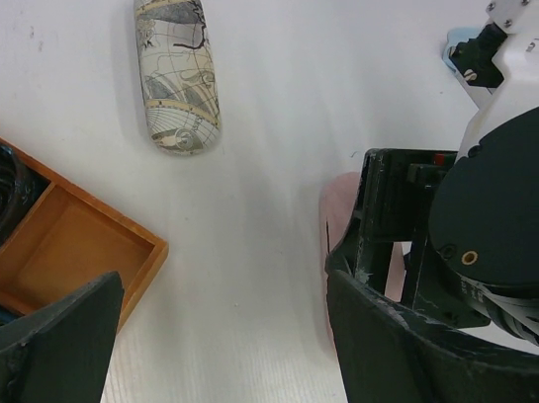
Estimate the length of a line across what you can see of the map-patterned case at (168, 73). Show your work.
True size ~ 5.9 cm
Opposite edges: (141, 77), (213, 68)
Size in pixels = sqrt((213 - 141)**2 + (77 - 68)**2) = 73 px
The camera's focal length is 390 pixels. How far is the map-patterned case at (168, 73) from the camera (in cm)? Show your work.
Depth = focal length * true size / size in pixels = 390 * 5.9 / 73 = 31.5 cm
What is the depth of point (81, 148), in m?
0.318
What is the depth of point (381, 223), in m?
0.204
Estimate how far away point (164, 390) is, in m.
0.284
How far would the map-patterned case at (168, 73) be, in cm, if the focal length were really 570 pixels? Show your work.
Depth = focal length * true size / size in pixels = 570 * 5.9 / 73 = 46.1 cm
